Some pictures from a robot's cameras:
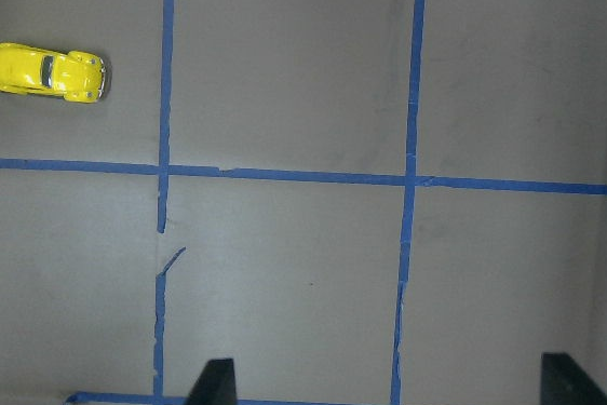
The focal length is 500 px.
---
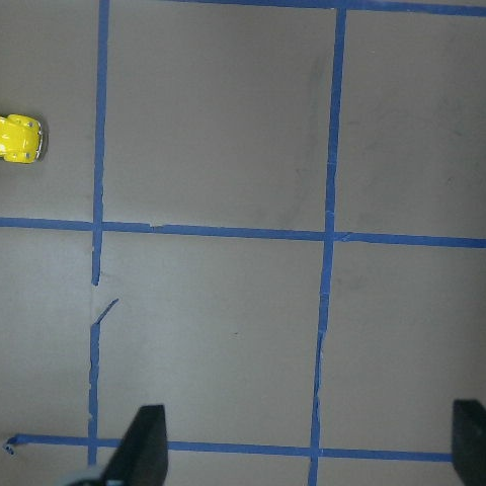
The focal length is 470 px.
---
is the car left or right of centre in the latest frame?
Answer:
left
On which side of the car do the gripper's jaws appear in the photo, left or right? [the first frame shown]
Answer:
right
